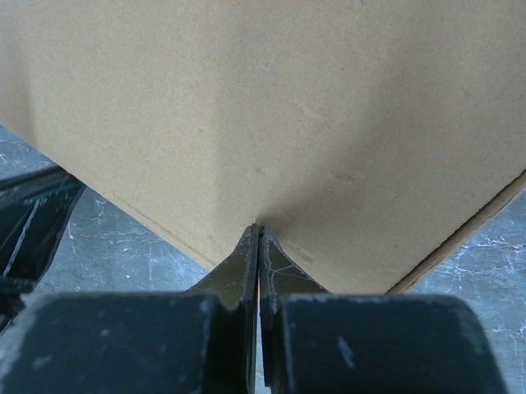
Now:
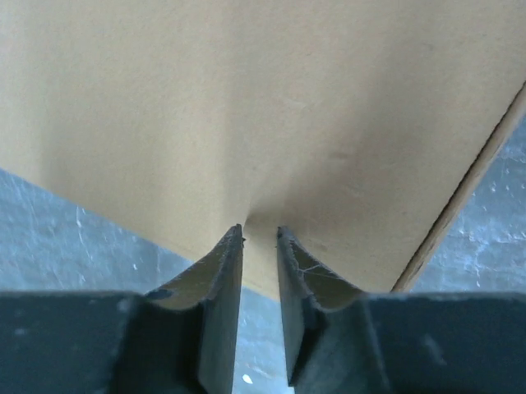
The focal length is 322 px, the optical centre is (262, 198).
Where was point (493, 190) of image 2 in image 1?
hidden
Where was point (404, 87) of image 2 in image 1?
[367, 111]
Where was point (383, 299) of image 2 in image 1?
on the gripper
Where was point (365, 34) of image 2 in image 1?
[326, 59]
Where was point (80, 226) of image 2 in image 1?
[73, 238]
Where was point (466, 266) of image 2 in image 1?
[448, 270]
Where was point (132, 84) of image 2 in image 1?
[104, 110]
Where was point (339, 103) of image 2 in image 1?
[304, 127]
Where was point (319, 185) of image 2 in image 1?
[290, 206]
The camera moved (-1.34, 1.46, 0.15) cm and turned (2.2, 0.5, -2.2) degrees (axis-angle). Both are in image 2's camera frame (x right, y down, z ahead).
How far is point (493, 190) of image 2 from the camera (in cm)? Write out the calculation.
Same point in image 1: hidden, so can't triangulate
Depth by eye ≈ 17.4 cm
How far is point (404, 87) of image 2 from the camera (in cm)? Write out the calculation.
Same point in image 1: (367, 111)
Lens distortion: small
Corrected for the turn = (367, 111) rotated by (-2.2, -0.5, 2.2) degrees = (366, 128)
Shift in y = 128 - 87 = 41 px
Pixels from centre = 128 - 198 = -70 px
Depth = (focal length * move down - pixels from centre * move ahead) / shift = (322 * 1.46 - (-70) * 0.15) / 41 = (470.12 - (-10.5)) / 41 = 480.62 / 41 = 11.7 cm
